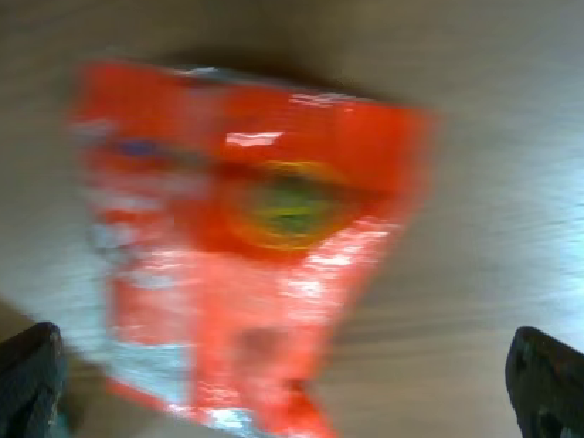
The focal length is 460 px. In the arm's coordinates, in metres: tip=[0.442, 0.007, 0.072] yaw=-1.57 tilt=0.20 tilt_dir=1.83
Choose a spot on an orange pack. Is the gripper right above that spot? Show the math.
Orange pack: at (254, 175)
Where the gripper would land: (314, 227)
Error right in the image ≈ -0.020 m
Error up in the image ≈ 0.012 m
Image right, in the arm's axes = (cos(yaw), sin(yaw)) = (cos(-1.57), sin(-1.57)) = (0.001, -1.000)
Image up, in the arm's axes = (-sin(yaw), cos(yaw)) = (1.000, 0.001)
Move = error right × image right + error up × image up = -0.020 × (0.001, -1.000) + 0.012 × (1.000, 0.001) = (0.012, 0.020) m
Target = tip + move = (0.442, 0.007) + (0.012, 0.020) = (0.454, 0.027) m
Length of the move = √(0.012² + 0.020²) = 0.023 m
Lined up (within 0.02 m)? 0.023 ≥ 0.02, so no
